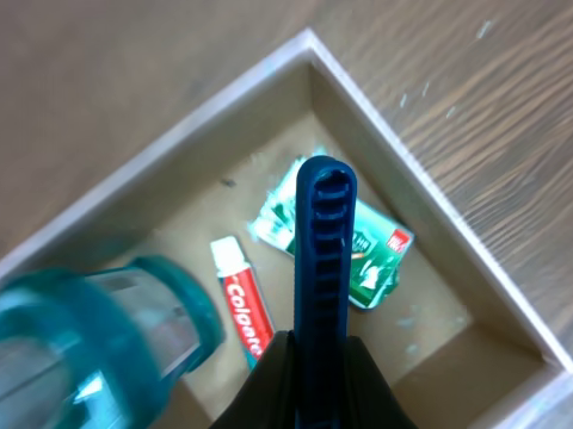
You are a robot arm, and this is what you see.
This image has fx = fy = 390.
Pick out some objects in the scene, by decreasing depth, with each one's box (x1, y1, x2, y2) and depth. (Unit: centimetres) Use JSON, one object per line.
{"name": "red toothpaste tube", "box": [210, 236, 273, 369], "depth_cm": 24.3}
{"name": "green soap packet", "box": [249, 157, 414, 310], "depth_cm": 23.3}

